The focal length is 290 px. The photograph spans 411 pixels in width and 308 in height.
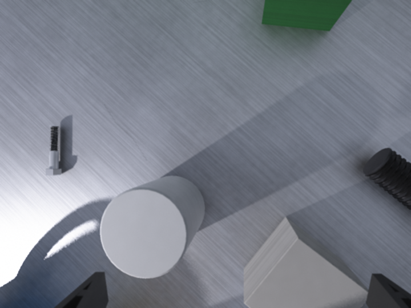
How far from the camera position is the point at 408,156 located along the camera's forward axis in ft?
0.568

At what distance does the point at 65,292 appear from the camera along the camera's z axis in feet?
0.668

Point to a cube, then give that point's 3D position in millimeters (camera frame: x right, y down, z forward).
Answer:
(299, 274), at (46, 58, 141)

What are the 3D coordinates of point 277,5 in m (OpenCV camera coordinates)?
(0.039, -0.080, 0.157)

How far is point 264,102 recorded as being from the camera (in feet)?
0.601

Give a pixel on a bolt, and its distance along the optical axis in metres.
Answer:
(54, 153), 0.195 metres

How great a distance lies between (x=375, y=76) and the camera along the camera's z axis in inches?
6.87

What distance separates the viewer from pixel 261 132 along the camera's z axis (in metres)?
0.184

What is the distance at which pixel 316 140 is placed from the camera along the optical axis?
18.0 centimetres

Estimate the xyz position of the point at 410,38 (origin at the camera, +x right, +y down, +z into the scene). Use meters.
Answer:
(0.121, -0.068, 0.172)

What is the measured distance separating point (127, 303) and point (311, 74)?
0.633ft

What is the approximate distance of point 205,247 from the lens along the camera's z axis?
19.0 centimetres

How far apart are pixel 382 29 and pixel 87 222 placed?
224 millimetres

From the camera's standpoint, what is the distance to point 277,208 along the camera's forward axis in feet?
0.603

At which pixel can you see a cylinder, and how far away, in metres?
(151,226), 0.134 metres

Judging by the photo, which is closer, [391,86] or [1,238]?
[391,86]

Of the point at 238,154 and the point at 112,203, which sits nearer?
the point at 112,203

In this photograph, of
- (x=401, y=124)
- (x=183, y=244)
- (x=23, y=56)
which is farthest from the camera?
(x=23, y=56)

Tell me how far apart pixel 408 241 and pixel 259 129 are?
0.365 ft

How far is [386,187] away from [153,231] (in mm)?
127
